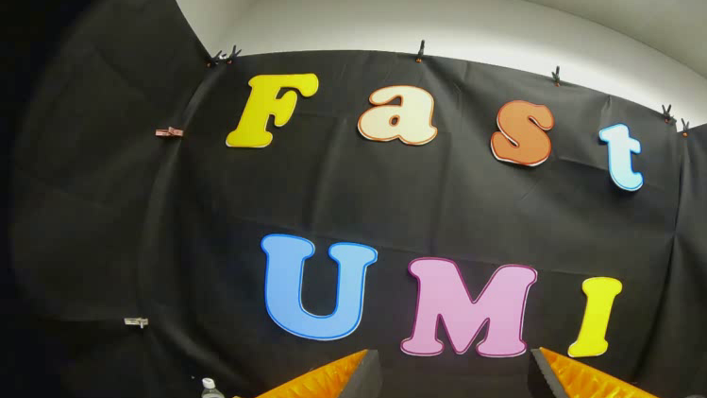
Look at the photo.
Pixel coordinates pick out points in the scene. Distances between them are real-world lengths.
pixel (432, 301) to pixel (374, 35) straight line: 1.4m
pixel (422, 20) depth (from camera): 1.4m
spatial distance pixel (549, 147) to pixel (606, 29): 1.7m
